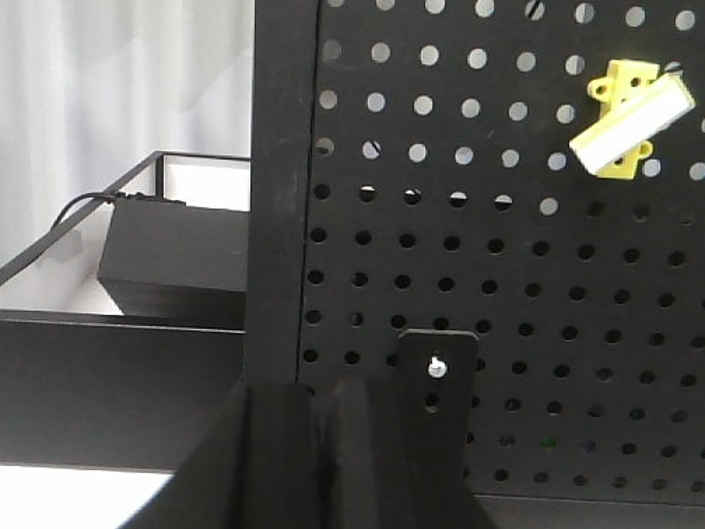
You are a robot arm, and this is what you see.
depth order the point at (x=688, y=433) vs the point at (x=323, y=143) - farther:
point at (x=688, y=433)
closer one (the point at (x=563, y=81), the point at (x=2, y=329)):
point at (x=563, y=81)
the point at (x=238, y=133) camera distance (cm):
89.0
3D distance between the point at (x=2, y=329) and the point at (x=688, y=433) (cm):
27.3
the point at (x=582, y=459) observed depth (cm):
27.4
